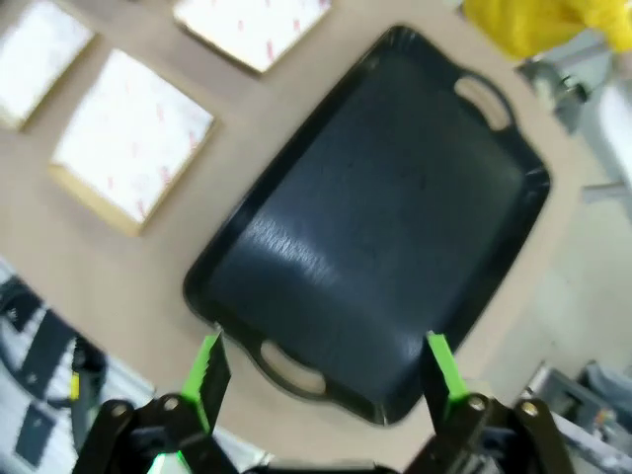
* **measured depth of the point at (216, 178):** 34.4 cm
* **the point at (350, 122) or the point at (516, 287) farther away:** the point at (516, 287)
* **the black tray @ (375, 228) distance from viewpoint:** 37.4 cm
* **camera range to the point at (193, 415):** 9.1 cm
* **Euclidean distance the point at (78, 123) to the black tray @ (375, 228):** 32.8 cm
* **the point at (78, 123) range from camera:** 28.6 cm
